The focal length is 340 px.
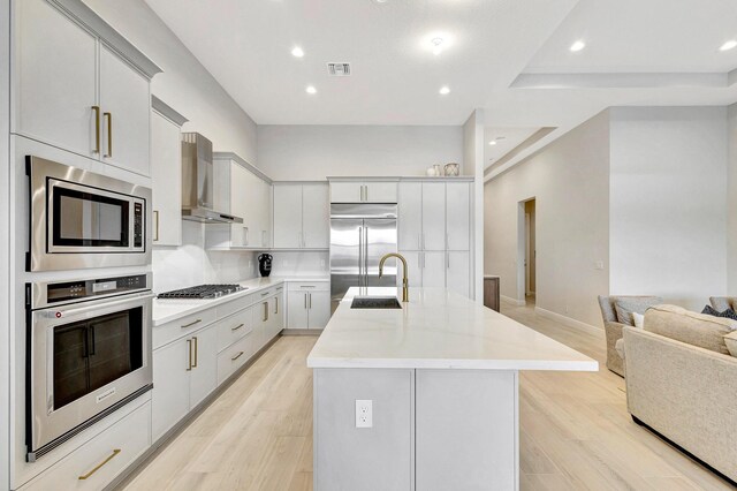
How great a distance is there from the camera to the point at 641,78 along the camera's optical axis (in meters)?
4.00

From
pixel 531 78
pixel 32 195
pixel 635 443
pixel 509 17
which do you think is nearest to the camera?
pixel 32 195

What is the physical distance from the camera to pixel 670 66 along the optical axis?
386cm

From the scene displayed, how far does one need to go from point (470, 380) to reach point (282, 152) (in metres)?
4.86

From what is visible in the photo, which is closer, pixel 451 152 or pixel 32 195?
pixel 32 195

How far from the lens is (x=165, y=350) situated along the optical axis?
2.14 m

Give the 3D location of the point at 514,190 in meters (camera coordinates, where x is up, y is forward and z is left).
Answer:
(1.21, 7.55, -3.22)

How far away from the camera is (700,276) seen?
14.7ft

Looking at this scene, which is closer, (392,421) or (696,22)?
(392,421)

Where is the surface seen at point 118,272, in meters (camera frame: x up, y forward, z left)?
(-0.14, 1.73, 1.27)

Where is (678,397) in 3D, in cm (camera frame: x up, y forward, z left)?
(-92, 207, -188)

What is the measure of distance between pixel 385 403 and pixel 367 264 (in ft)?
11.1

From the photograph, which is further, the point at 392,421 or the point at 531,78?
the point at 531,78

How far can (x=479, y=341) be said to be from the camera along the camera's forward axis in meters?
1.42

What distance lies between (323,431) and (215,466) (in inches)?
45.2

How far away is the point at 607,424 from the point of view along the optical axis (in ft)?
8.11

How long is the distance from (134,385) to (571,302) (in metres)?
5.65

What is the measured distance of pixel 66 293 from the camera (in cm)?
144

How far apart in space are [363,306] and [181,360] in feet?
4.23

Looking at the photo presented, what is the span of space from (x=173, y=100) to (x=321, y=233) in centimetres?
262

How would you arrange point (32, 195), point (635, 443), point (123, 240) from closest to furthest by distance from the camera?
point (32, 195), point (123, 240), point (635, 443)

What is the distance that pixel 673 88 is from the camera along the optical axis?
400 cm

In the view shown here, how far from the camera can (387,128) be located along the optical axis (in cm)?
537
